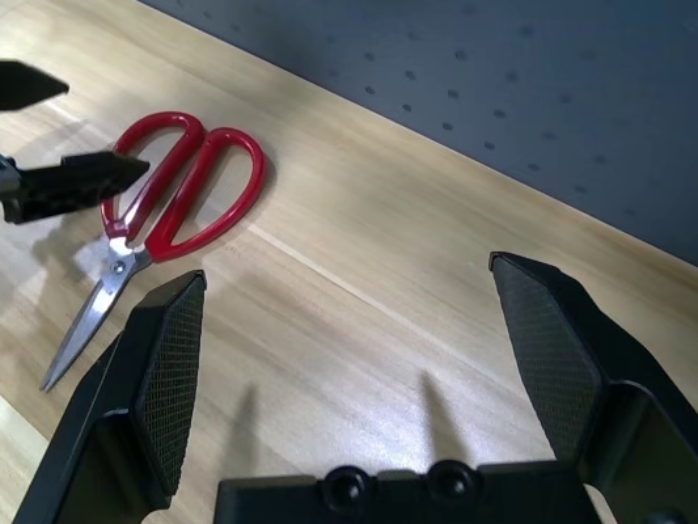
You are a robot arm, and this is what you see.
Prompt: Is the point at [586, 39] farther from the camera than the scissors at [177, 191], or is it the other way around?
Response: The scissors at [177, 191].

Prompt: Depth reading at the point at [432, 30], in centimeters?
Response: 24.4 centimeters.

Prompt: Find the distance between the point at [401, 292] and the camera. (in centimeters)
Response: 26.0 centimeters.

Prompt: The point at [671, 342] closer than the point at [525, 321]? Reply YES or NO.
Response: NO.

Prompt: The point at [474, 291]: more than 50 centimeters from the lens or not? Reply YES or NO.
Response: NO.

Prompt: Camera-to-point at [206, 464] range, in centimeters?
Response: 23.0 centimeters.

